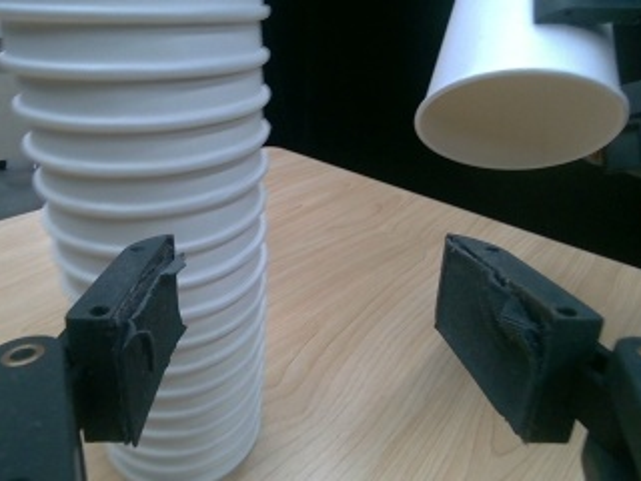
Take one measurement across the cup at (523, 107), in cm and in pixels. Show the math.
Physical span ≈ 7.0 cm
Edges: (503, 166), (553, 25)
Span in the image = √((553 − 503)² + (166 − 25)²) = 150 px
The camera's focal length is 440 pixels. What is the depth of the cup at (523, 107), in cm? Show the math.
Distance = focal length × physical span / span in the image = 440 × 7.0 / 150 = 20.5 cm
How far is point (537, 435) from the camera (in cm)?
7.2
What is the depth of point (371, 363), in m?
0.29
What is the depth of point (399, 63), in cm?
113.2
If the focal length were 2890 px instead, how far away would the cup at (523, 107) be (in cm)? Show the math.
Distance = focal length × physical span / span in the image = 2890 × 7.0 / 150 = 134.9 cm
